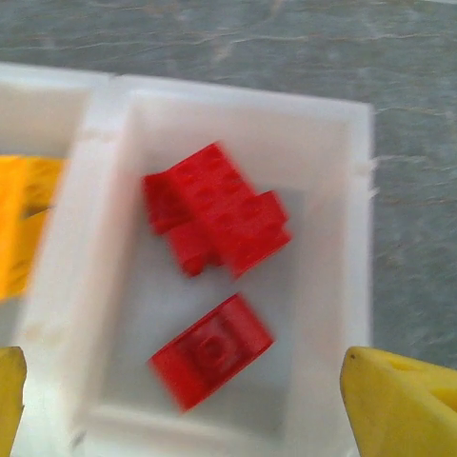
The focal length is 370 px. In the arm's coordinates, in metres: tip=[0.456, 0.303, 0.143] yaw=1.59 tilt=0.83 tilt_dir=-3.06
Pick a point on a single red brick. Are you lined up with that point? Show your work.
Single red brick: at (210, 350)
Spot straight below the gripper: (197, 368)
Error right in the picture ≈ 0.007 m
Error up in the picture ≈ 0.008 m
Picture right, in the arm's axes = (cos(yaw), sin(yaw)) = (cos(1.59), sin(1.59)) = (-0.019, 1.000)
Picture up, in the arm's axes = (-sin(yaw), cos(yaw)) = (-1.000, -0.019)
Move = error right × picture right + error up × picture up = 0.007 × (-0.019, 1.000) + 0.008 × (-1.000, -0.019) = (-0.008, 0.007) m
New position = tip + move = (0.456, 0.303) + (-0.008, 0.007) = (0.448, 0.310) m
Distance to move = √((-0.008)² + 0.007²) = 0.011 m
Lined up (within 0.02 m)? 0.011 < 0.02, so yes
